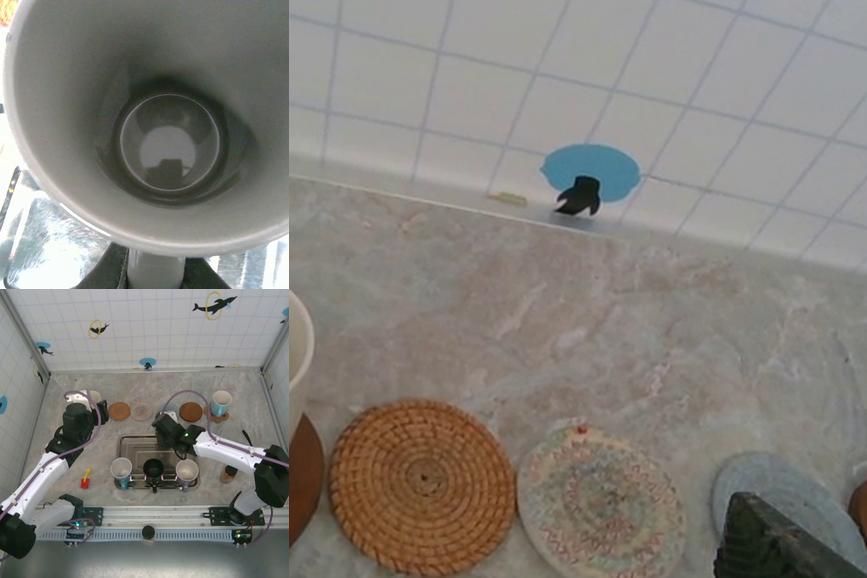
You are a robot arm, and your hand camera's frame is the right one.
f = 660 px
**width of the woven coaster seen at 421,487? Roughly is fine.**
0.10 m

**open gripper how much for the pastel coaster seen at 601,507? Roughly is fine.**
0.10 m

